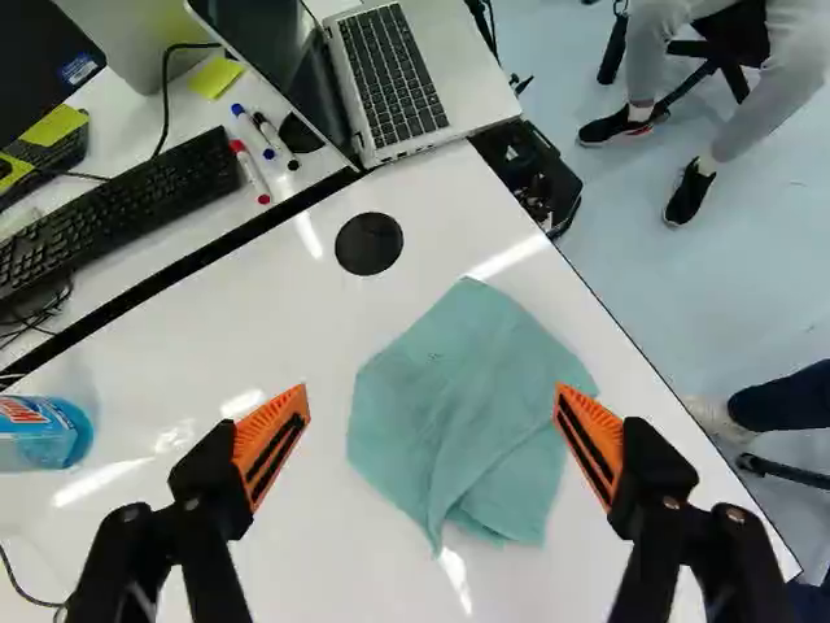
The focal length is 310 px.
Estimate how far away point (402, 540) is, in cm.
30.1
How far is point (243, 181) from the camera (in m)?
0.44
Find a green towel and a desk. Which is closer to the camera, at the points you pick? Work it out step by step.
Green towel: at (461, 427), depth ~ 28.3 cm
Desk: at (234, 378), depth ~ 37.0 cm
Depths: 28.3 < 37.0
Closer to the camera: green towel
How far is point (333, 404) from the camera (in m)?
0.35
